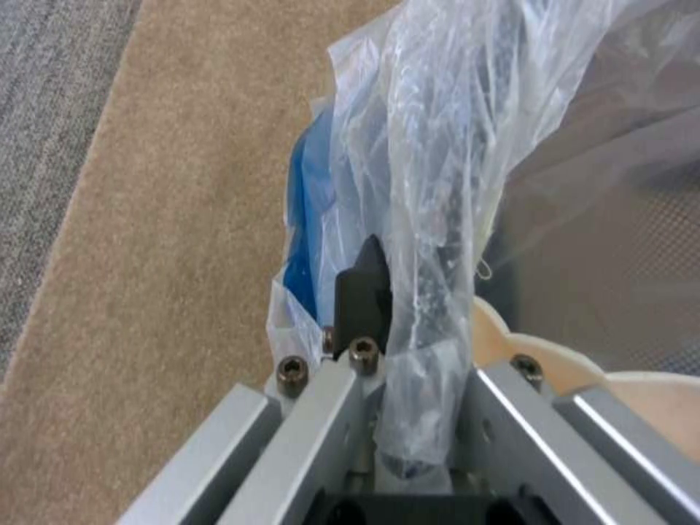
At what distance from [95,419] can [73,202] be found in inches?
6.65

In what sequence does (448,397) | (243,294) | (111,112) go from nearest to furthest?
1. (448,397)
2. (243,294)
3. (111,112)

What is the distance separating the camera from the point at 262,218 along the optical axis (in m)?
0.384

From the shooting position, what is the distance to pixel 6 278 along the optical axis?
0.333 meters

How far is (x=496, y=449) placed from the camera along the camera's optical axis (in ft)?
0.277

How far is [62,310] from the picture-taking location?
32.7 cm

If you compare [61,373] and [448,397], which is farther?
[61,373]

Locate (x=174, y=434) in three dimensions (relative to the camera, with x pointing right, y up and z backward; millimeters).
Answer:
(-156, -113, -312)

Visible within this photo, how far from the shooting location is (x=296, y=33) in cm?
46.6

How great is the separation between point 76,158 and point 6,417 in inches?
7.85

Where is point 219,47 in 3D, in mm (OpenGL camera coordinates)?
(-164, 205, -442)

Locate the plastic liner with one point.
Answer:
(437, 146)

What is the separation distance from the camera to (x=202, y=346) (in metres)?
0.336

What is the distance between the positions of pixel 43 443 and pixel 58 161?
21.7 cm

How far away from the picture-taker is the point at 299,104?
43.3cm

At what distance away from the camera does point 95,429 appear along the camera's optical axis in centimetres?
30.3

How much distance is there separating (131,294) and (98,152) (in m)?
0.133
